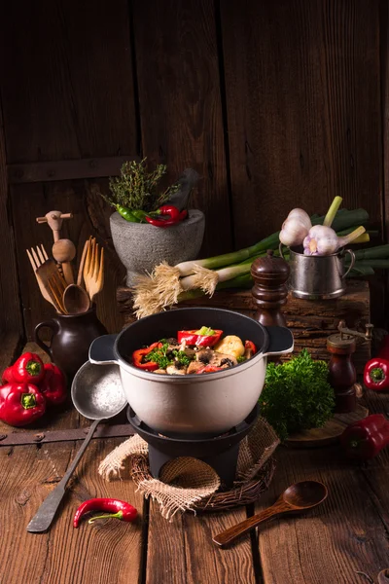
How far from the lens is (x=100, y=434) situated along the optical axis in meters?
2.53

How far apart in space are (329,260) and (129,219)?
80 centimetres

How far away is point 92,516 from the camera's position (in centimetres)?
210

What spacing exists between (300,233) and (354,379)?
0.63 metres

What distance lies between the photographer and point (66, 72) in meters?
3.09

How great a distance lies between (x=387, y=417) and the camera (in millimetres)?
2605

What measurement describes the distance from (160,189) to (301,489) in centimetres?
158

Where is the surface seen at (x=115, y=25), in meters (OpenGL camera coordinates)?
(-0.32, 1.09, -3.03)

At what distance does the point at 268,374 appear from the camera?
2.42m

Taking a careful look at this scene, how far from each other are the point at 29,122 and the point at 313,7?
4.15 feet

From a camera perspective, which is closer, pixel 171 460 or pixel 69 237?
pixel 171 460

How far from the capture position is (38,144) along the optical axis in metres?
3.16

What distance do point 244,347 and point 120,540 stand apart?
0.65 metres

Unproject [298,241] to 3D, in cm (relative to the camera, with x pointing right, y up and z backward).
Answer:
(40, 19, -286)

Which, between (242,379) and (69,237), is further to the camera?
(69,237)

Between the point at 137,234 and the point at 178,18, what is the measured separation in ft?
2.98

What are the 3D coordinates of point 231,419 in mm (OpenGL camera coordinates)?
(102, -347, -2014)

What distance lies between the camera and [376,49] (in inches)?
120

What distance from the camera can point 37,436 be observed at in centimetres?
255

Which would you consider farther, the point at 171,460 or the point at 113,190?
the point at 113,190

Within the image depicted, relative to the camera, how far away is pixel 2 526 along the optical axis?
207cm
